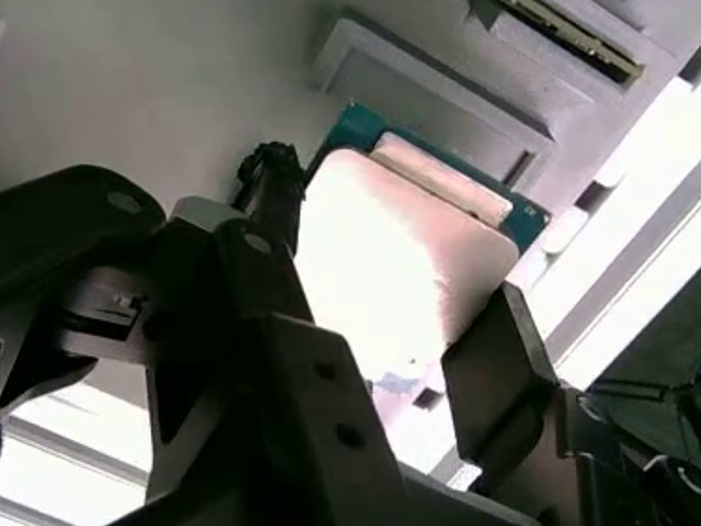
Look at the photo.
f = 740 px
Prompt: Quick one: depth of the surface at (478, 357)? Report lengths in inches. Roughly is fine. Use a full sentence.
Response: Relative to the camera, the surface at (478, 357) sits at a depth of 6 in.

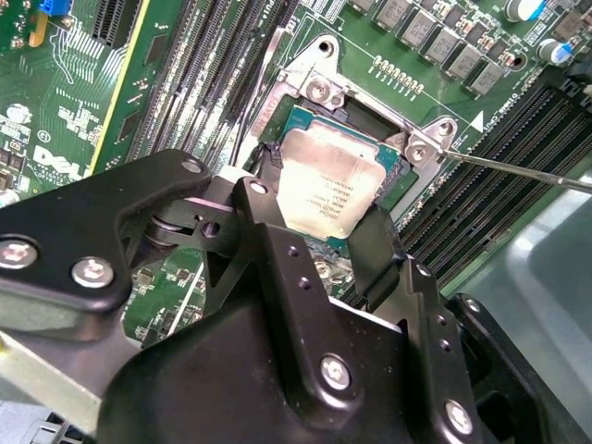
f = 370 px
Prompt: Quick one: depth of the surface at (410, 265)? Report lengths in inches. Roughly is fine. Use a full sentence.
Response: Relative to the camera, the surface at (410, 265) sits at a depth of 5 in.

